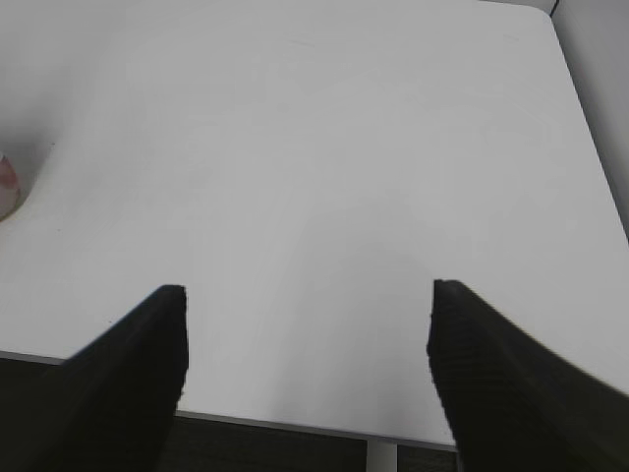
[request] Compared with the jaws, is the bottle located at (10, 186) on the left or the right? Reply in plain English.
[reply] Relative to the end effector, the bottle located at (10, 186) falls on the left.
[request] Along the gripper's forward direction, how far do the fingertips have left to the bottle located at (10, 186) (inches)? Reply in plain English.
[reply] The approach depth from the fingertips to the bottle located at (10, 186) is about 11.1 in.
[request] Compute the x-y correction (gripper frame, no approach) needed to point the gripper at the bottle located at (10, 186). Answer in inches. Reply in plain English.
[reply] The alignment correction needed for the bottle located at (10, 186) in the gripper's frame is 9.6 in left and 2.7 in down.
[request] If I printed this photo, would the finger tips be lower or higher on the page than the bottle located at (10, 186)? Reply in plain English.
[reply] In the photo, the finger tips appear lower than the bottle located at (10, 186).
